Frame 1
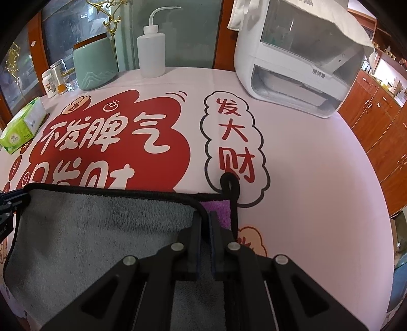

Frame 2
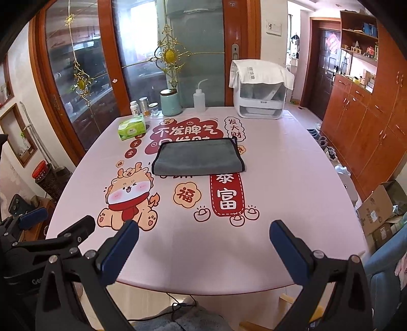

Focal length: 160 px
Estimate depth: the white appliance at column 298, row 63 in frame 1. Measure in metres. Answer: approx. 0.169 m
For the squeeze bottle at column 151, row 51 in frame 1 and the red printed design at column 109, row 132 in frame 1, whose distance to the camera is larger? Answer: the squeeze bottle
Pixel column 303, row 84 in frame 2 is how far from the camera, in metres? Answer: approx. 2.449 m
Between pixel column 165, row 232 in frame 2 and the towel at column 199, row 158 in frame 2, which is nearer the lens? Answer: pixel column 165, row 232 in frame 2
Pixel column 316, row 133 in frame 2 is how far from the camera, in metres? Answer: approx. 1.840 m
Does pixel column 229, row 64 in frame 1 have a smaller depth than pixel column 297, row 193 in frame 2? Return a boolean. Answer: true
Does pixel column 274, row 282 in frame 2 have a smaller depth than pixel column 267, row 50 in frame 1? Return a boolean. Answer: false
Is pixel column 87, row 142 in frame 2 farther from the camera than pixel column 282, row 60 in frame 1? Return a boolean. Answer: true
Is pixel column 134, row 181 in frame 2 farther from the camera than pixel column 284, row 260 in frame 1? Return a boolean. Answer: true
